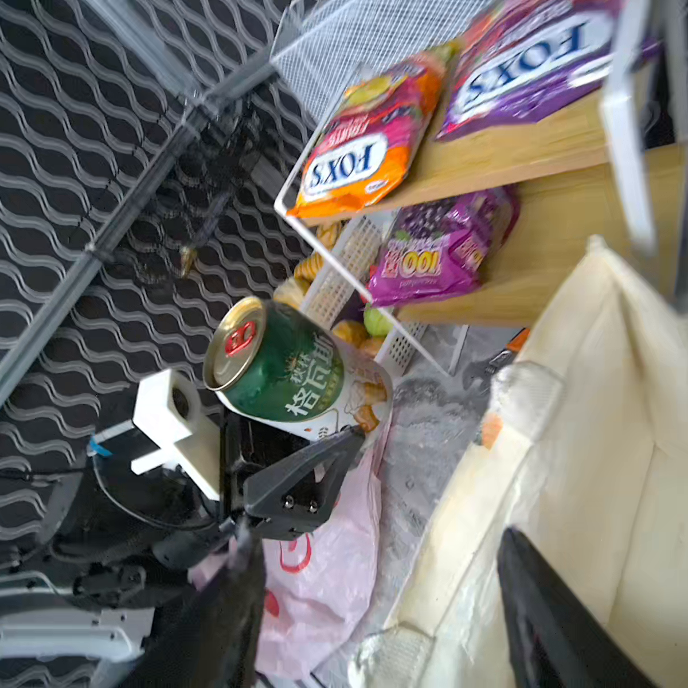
1. Robot, is the can at [285, 374] under 6.4 cm from your finger tips?
no
2. Robot, is the purple snack packet at [434, 249] under 80 cm from your finger tips?
yes
